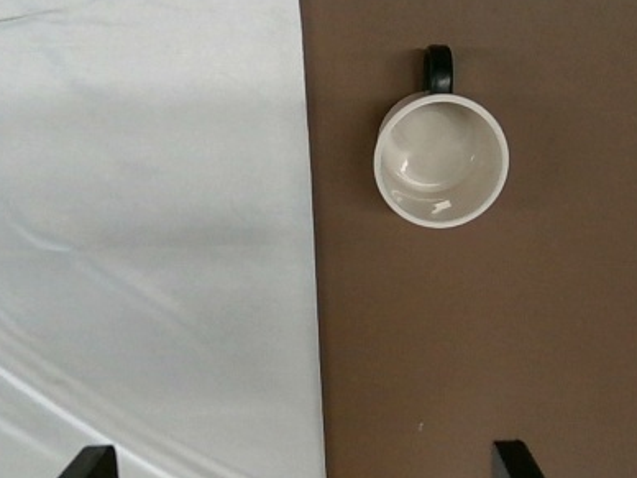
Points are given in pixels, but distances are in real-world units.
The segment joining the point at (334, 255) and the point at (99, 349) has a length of 0.239 meters.
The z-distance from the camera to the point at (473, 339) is 0.573 meters.
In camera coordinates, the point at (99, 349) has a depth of 0.604 meters.
